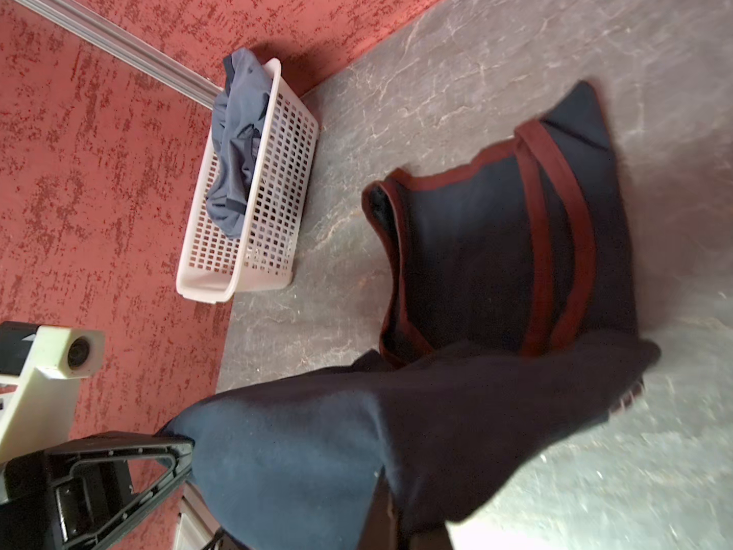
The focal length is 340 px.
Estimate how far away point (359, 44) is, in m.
0.563
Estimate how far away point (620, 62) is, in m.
0.285
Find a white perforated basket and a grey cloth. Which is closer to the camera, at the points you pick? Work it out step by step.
White perforated basket: pixel (211, 250), depth: about 63.8 cm
Grey cloth: pixel (242, 101), depth: about 52.0 cm
Compare the depths: 52.0 < 63.8
Closer to the camera: grey cloth
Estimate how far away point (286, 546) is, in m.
0.131
